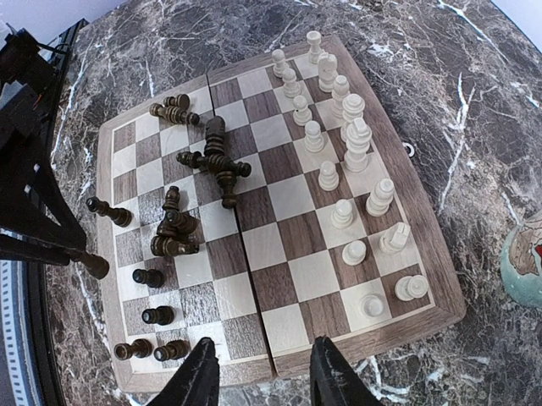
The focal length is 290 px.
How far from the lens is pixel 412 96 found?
0.25 meters

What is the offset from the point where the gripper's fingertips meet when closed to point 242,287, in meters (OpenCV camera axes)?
(-0.015, 0.009, 0.111)

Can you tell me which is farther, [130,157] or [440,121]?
[130,157]

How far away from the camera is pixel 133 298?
221 millimetres

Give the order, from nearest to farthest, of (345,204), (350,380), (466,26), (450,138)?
(350,380)
(345,204)
(450,138)
(466,26)

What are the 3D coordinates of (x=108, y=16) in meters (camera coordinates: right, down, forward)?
(-0.317, -0.385, 0.453)

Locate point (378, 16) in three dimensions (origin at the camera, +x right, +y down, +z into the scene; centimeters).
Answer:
(14.5, -23.5, 29.4)

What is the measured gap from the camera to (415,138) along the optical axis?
0.24 metres

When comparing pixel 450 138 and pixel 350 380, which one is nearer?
pixel 350 380

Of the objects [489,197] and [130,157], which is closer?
[489,197]

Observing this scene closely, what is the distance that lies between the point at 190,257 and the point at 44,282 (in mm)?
229

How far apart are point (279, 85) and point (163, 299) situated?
21.3 cm

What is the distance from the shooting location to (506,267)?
0.17 meters

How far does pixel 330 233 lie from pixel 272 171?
2.64 inches

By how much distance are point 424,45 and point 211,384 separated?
367 millimetres

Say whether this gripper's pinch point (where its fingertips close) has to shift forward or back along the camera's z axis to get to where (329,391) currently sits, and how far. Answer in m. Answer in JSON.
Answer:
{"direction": "back", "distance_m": 0.026}

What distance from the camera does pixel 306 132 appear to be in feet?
0.68

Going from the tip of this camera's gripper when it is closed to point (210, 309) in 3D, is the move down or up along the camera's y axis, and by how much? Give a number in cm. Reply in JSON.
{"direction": "down", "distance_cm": 2.7}

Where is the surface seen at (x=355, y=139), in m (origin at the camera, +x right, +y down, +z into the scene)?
(0.058, -0.040, 0.173)

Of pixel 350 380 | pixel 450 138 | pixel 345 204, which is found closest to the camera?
pixel 350 380

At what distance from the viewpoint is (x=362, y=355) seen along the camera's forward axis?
171 mm

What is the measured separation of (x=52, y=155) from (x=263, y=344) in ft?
1.27

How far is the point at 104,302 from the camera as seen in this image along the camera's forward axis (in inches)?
8.92

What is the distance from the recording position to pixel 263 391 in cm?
19.9

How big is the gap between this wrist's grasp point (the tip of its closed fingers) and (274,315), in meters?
0.10

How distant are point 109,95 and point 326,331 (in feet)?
1.29

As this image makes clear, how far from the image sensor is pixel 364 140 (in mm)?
172
